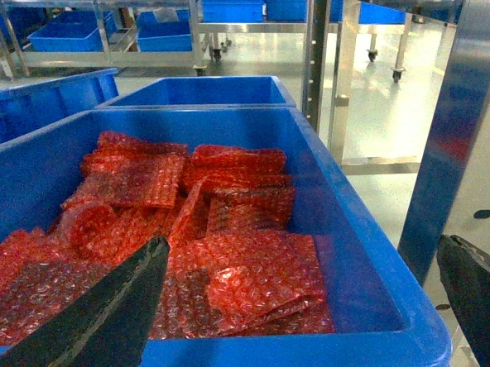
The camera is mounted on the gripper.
Relative to the gripper, how far over to the left or right is the large blue bin at pixel <389, 325>? A rough figure will do. Tell me briefly.
Just about 43 mm to the right.
How much distance separates the camera from the large blue bin at pixel <389, 325>? A rough figure will do. Tell me briefly.
The large blue bin at pixel <389, 325> sits about 146 mm away.
